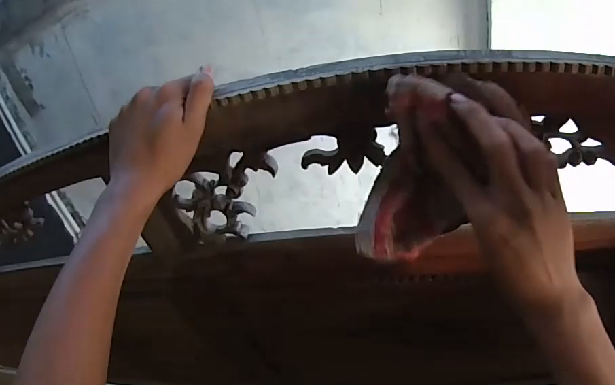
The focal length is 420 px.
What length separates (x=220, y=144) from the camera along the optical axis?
39.7 cm

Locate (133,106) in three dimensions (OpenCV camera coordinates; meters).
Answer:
(-0.156, -0.080, 0.344)

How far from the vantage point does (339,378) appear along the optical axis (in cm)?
69.4

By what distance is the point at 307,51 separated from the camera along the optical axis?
1610mm

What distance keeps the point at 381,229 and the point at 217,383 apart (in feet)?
2.10

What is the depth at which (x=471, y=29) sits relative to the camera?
1365 mm

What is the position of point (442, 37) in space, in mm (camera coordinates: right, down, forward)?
(457, -589, 1419)

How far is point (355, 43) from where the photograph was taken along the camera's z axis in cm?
153.4

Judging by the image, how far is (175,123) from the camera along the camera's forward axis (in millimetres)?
334

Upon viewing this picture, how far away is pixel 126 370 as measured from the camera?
0.87 m

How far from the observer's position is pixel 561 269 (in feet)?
0.86

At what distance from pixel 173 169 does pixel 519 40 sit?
128.8 centimetres

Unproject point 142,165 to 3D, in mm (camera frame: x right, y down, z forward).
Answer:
(-134, -26, 319)

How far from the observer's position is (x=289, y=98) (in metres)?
0.34

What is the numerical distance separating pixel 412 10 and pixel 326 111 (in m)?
1.26
